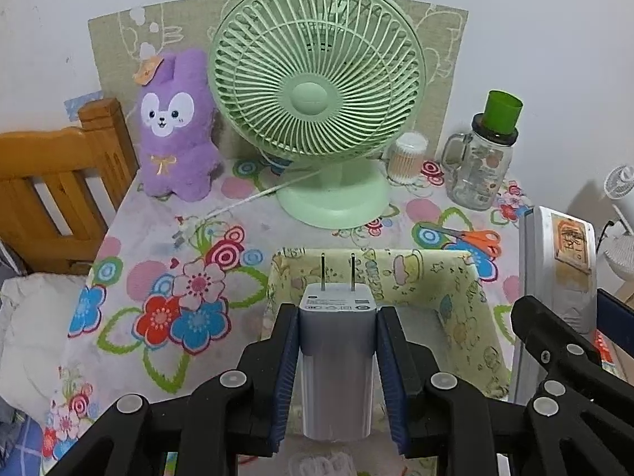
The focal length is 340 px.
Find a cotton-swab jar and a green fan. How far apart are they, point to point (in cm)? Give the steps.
Cotton-swab jar: at (409, 157), depth ~ 52.5 cm
Green fan: at (317, 96), depth ~ 29.7 cm
Difference in the image plane ~ 13.3 cm
Depth difference = 52.5 - 29.7 = 22.8 cm
Straight-line distance = sqrt(difference in the image plane**2 + depth difference**2) = sqrt(13.3**2 + 22.8**2) = 26.4 cm
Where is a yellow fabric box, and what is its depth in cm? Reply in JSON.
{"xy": [469, 326], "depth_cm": 29.8}
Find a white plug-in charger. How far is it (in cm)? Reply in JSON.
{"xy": [337, 371], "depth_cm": 11.7}
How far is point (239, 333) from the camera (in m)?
0.358
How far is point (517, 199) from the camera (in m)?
0.554
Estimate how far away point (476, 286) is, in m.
0.302
